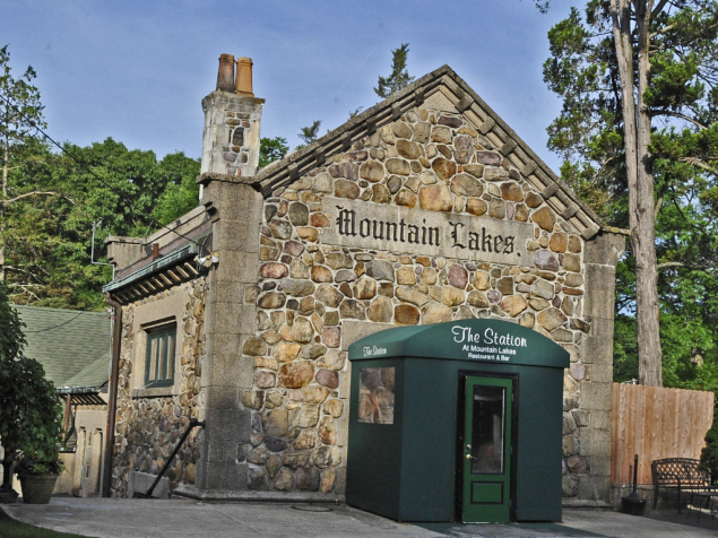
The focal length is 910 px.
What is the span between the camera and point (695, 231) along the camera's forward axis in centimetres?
3463

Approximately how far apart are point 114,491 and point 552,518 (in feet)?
27.9

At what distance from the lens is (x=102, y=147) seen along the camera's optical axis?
154 feet

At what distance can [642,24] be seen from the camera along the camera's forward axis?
2476 cm

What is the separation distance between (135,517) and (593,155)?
18399 millimetres

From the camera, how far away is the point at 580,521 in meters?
13.3

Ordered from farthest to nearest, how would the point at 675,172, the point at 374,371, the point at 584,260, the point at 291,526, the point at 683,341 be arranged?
1. the point at 683,341
2. the point at 675,172
3. the point at 584,260
4. the point at 374,371
5. the point at 291,526

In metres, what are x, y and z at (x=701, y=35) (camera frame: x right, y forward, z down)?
(9.42, 24.90, -6.42)

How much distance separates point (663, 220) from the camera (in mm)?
36431

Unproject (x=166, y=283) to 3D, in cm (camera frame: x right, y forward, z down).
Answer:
(-323, 1541, 24)

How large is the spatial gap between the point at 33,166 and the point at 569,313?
31.5 meters

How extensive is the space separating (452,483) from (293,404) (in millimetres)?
2597

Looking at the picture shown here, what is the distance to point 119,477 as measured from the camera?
17.0 metres

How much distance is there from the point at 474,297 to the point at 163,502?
5627mm

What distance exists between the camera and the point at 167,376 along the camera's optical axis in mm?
15566

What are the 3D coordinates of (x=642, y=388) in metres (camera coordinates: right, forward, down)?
(4.96, 15.83, 2.08)

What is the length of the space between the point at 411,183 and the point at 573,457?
519cm

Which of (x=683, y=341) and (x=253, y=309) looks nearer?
(x=253, y=309)

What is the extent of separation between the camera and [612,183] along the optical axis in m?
27.2

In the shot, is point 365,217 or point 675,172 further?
point 675,172

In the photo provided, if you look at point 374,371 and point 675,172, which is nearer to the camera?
point 374,371

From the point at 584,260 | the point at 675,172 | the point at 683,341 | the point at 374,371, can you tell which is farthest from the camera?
the point at 683,341

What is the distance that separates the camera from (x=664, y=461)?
15608 mm
